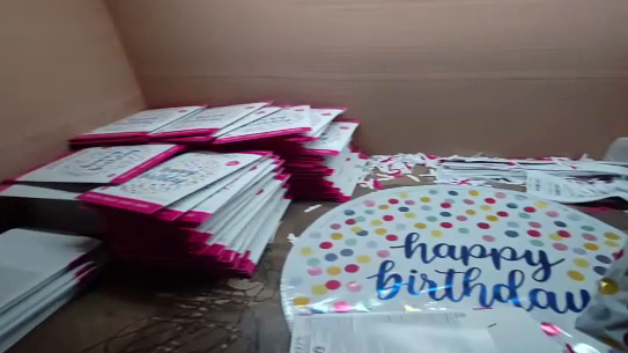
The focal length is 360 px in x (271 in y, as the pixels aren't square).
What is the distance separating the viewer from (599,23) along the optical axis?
492 mm

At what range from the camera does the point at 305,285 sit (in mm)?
403

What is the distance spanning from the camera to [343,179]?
601 millimetres

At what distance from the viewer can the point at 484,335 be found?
0.322 m

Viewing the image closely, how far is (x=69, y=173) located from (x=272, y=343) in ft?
1.226

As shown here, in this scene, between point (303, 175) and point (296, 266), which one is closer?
point (296, 266)

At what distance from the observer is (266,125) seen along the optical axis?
55.5cm

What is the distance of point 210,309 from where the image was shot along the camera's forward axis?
1.263 ft

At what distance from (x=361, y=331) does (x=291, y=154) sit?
0.310 metres

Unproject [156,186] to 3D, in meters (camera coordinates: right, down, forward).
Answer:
(-0.178, 0.015, 0.426)

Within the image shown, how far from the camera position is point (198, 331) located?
1.181ft

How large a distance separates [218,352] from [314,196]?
308 mm

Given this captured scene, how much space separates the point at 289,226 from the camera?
1.684 ft

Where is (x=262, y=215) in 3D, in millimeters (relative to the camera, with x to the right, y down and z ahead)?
(-66, 67, 473)

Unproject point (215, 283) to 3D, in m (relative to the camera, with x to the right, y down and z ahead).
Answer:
(-0.112, 0.163, 0.424)

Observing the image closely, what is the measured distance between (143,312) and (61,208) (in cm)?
19.7

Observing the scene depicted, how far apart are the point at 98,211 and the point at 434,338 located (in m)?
0.392

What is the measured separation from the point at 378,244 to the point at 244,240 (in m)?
0.167

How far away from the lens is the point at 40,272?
0.400 metres

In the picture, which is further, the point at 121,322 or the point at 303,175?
the point at 303,175
